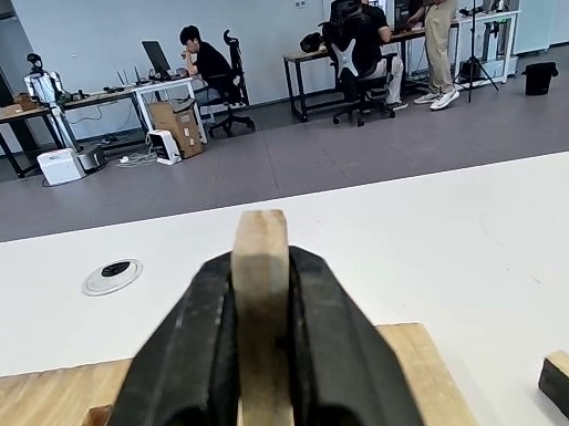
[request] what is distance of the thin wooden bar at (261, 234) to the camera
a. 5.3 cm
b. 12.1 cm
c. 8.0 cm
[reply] c
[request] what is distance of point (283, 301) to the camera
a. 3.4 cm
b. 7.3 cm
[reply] b
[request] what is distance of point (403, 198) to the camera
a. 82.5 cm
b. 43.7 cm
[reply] b
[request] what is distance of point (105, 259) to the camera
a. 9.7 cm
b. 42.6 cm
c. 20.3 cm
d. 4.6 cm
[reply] b
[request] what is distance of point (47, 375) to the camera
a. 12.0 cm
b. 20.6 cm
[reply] b
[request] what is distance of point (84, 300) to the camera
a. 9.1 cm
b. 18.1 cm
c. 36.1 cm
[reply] c
